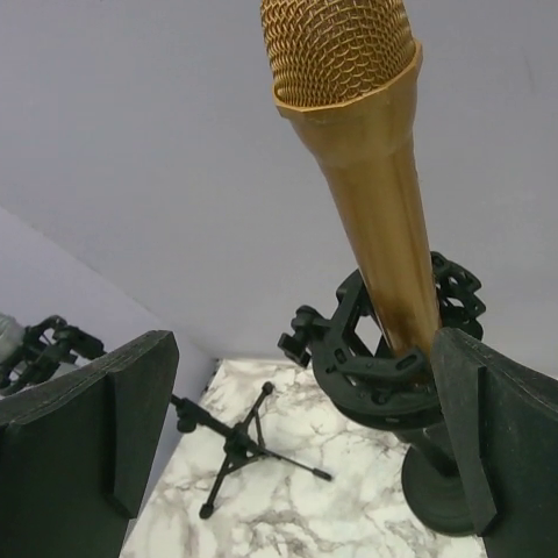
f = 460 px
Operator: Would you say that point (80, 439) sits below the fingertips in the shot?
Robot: yes
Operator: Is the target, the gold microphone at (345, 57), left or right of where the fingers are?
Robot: right
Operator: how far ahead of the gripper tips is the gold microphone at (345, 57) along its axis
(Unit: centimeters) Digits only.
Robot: 4.9
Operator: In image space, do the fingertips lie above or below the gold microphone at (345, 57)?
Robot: below
